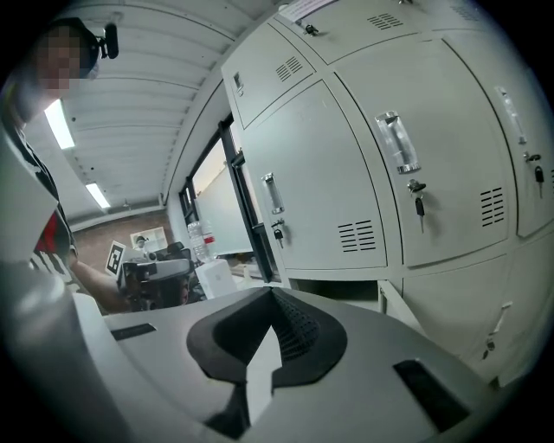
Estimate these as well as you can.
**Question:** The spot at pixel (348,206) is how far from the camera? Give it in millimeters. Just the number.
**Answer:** 240

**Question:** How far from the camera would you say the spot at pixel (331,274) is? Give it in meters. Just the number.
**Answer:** 0.293

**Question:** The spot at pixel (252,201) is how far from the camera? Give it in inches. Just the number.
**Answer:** 58.9

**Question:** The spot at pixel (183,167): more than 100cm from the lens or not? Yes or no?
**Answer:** Yes

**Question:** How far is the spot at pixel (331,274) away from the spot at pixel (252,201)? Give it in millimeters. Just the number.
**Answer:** 1317

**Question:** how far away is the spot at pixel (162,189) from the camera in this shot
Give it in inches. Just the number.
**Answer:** 116.7

